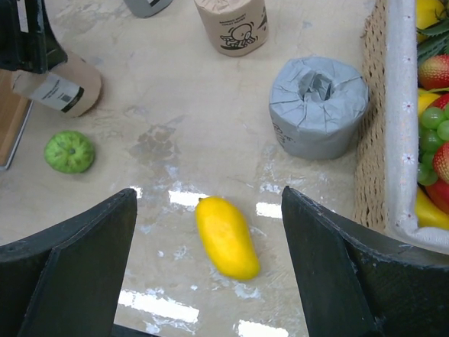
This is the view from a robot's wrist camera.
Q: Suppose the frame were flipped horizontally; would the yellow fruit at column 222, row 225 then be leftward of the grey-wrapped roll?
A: no
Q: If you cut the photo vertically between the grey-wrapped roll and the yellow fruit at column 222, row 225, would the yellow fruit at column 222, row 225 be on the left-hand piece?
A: yes
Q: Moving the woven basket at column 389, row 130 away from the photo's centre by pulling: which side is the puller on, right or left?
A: right
